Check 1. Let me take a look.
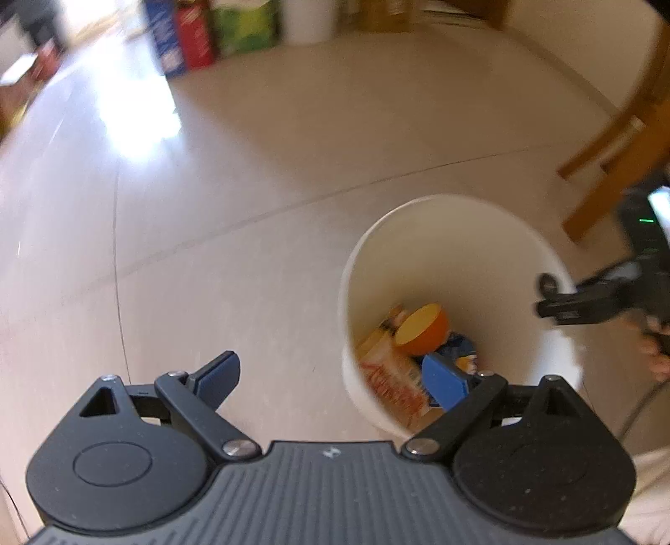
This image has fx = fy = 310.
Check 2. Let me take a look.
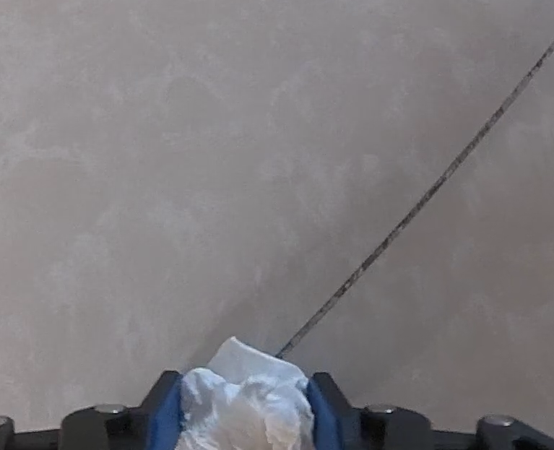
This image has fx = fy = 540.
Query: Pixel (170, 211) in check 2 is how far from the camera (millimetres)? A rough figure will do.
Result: 180 mm.
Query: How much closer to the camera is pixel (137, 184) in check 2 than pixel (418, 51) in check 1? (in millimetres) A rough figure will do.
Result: 808 mm.
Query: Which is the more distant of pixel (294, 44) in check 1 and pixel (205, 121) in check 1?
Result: Pixel (294, 44) in check 1.
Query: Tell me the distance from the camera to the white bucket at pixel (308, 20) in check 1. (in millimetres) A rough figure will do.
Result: 870 mm.
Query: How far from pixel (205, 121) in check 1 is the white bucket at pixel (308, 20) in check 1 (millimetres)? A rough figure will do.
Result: 617 mm.
